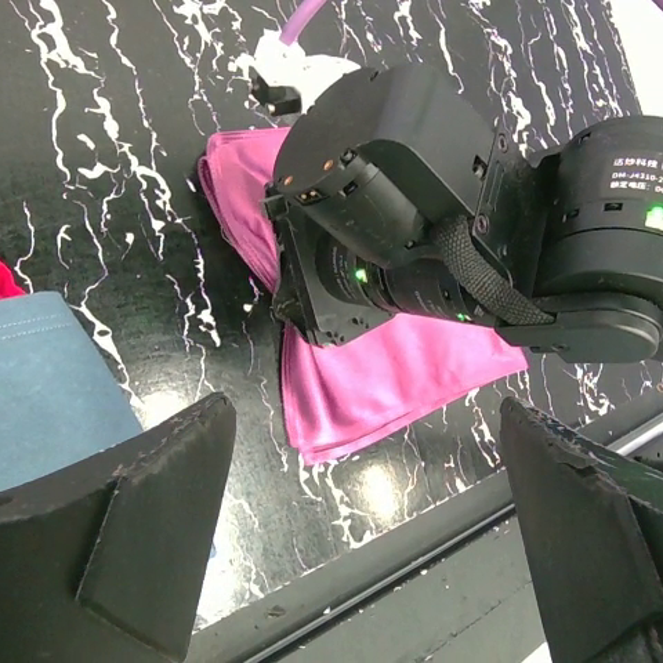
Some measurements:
How much reach is still needed along the approach axis to get level with the blue cloth at pixel (15, 401)?

6.3 centimetres

Horizontal alignment with the blue cloth at pixel (15, 401) requires moving which way, left or right?

left

